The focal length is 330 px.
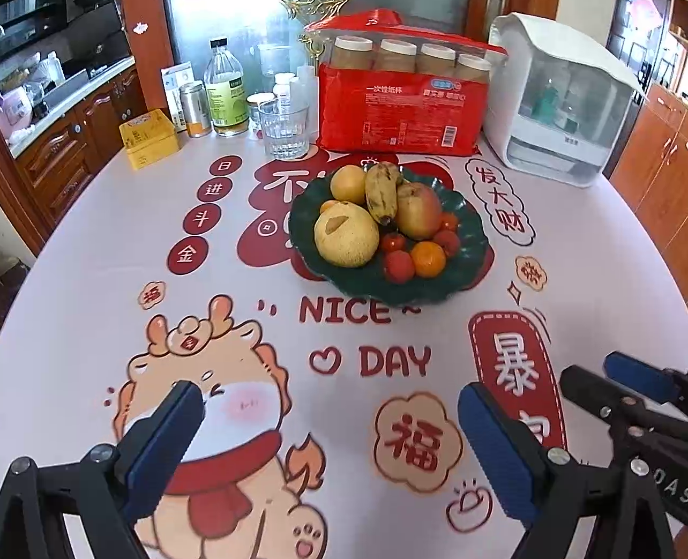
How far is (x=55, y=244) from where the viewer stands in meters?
0.382

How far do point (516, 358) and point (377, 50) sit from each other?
1.472 feet

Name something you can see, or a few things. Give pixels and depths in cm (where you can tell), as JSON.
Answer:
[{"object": "round table", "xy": [114, 253], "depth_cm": 37.0}, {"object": "can", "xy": [195, 109], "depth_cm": 52.5}, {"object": "yellow box", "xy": [149, 138], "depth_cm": 48.3}, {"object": "bottle", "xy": [224, 92], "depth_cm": 49.0}, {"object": "white appliance", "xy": [559, 114], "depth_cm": 43.5}, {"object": "glass", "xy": [283, 130]}]

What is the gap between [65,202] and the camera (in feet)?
3.382

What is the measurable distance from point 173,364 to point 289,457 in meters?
0.145

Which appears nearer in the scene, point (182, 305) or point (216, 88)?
point (182, 305)

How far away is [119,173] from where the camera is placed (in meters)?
0.500

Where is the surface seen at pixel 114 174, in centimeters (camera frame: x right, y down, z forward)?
(-43.4, -20.7, 49.7)

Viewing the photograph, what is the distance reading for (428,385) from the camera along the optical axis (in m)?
0.285

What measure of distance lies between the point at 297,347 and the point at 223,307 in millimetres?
92

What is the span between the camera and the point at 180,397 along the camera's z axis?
9.4 centimetres

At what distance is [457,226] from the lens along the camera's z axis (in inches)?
15.57

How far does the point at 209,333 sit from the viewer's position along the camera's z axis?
307 mm

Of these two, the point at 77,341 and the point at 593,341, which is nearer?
the point at 77,341

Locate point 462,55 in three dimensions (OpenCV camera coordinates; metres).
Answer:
(0.195, -0.362, 0.417)

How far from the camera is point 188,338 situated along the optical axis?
0.301 metres

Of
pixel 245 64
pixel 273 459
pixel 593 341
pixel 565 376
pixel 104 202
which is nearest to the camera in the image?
pixel 565 376

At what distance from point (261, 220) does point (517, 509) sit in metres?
0.405
